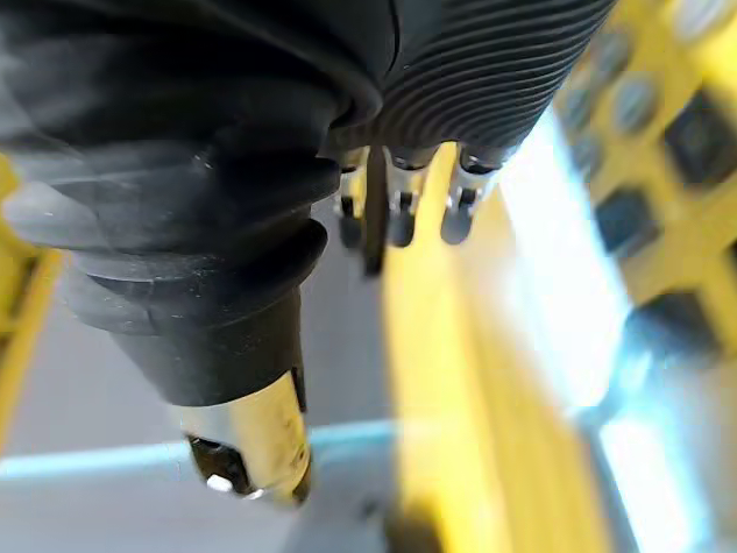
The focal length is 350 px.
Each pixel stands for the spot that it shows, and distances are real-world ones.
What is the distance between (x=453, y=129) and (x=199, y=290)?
0.074 meters

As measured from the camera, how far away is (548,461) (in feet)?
0.819

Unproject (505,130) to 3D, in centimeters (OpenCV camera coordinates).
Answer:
(3.6, -3.9, 9.6)

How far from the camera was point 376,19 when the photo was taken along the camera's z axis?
5.5cm

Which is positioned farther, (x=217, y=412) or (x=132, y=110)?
(x=217, y=412)

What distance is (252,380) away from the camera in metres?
0.087

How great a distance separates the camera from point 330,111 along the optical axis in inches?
2.55

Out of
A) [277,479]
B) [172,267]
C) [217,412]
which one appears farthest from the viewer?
[277,479]

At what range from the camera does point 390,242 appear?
17.8cm

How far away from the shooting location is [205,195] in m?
0.051

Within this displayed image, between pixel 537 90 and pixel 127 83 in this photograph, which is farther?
pixel 537 90

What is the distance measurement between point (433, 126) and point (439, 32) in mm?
30

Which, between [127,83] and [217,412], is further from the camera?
[217,412]

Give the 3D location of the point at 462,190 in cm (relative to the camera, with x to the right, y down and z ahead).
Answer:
(4.1, -3.7, 15.4)

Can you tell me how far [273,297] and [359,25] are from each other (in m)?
0.048

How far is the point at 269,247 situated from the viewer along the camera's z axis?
67mm

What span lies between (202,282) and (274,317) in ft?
0.068

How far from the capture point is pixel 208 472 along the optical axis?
0.396 feet

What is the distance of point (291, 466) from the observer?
0.437ft

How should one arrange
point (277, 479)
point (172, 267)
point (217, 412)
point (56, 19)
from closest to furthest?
point (56, 19), point (172, 267), point (217, 412), point (277, 479)

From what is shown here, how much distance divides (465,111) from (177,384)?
9.4cm

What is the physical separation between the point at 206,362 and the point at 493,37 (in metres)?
0.086

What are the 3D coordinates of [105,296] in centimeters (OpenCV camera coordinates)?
(-4.8, 0.4, 6.1)
